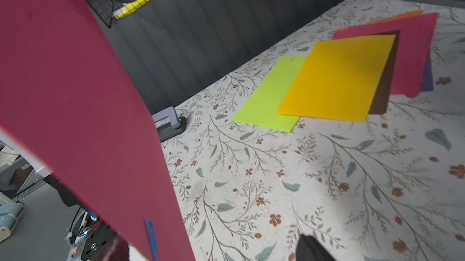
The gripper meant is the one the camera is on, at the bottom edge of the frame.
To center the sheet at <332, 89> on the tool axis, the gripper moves 20.4 cm right and 7.7 cm down.
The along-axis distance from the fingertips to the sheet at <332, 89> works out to 34.2 cm.
